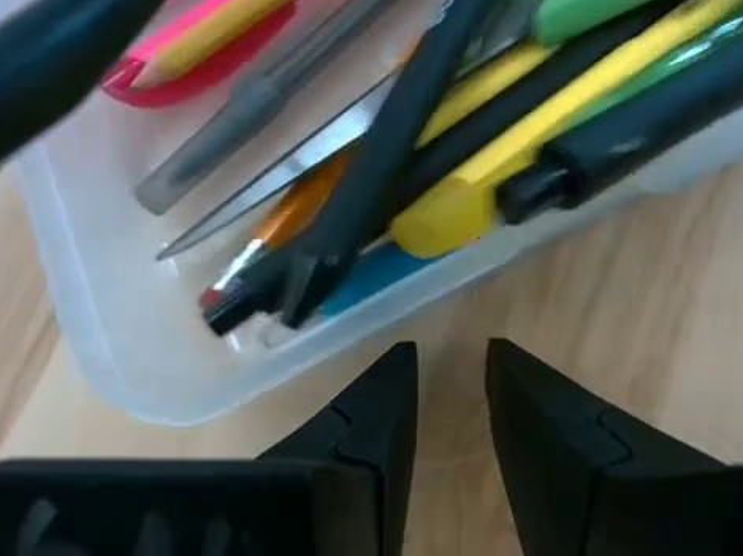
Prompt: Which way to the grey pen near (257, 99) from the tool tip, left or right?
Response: Easy: left.

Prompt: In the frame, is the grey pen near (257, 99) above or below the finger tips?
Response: In the frame, the grey pen near (257, 99) is above the finger tips.

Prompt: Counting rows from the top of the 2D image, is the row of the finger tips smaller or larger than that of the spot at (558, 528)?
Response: The row number is smaller for the finger tips.

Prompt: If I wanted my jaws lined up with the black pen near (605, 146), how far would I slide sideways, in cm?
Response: Maybe 2.2 centimeters right.

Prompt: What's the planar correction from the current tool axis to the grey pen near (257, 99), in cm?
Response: Move 4.9 centimeters left and 5.3 centimeters up.

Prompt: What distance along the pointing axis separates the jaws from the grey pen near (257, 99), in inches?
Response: 1.7 inches along the approach axis.

